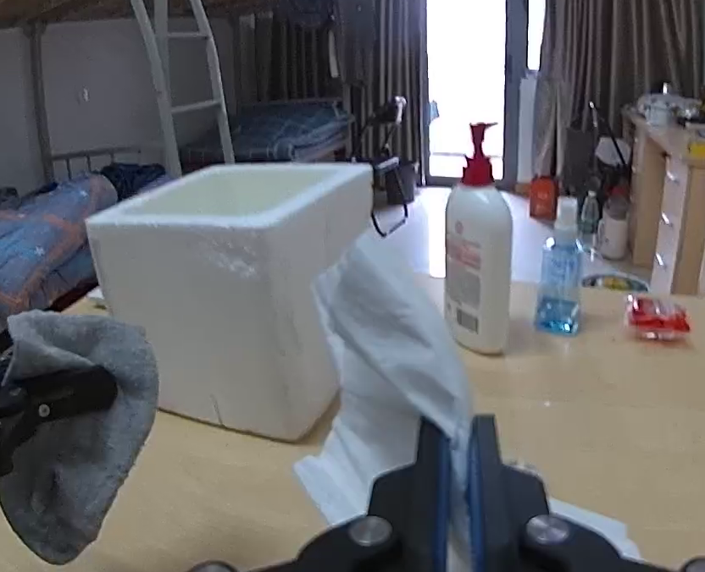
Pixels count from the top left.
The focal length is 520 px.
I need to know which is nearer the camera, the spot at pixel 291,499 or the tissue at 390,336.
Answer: the tissue at 390,336
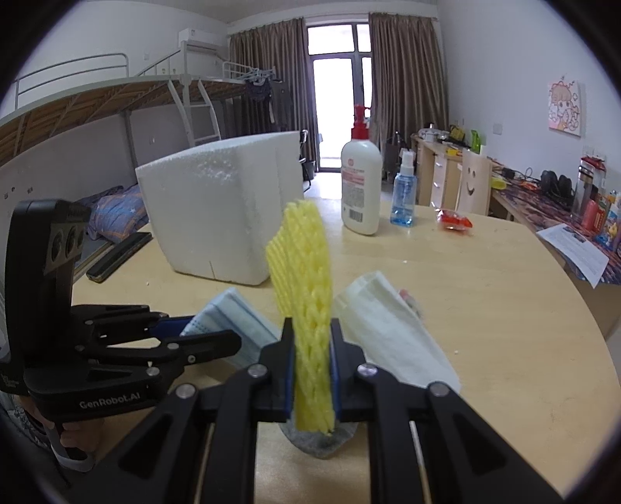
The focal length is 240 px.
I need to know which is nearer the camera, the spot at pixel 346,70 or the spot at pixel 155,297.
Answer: the spot at pixel 155,297
